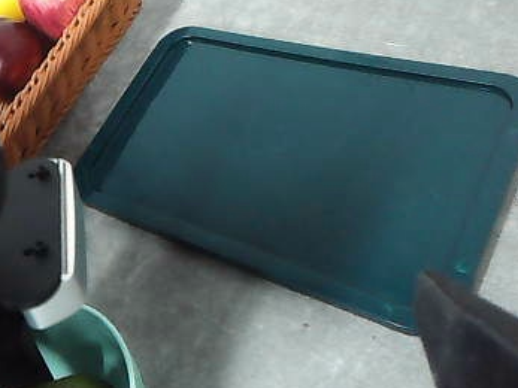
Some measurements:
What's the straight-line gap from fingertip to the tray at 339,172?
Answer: 294 millimeters
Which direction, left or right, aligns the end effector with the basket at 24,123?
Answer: Left
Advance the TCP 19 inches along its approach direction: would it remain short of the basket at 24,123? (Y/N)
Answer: N
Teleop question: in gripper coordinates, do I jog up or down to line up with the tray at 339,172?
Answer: Down
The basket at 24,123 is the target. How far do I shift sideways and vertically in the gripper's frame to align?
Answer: Left 103 millimeters, down 97 millimeters
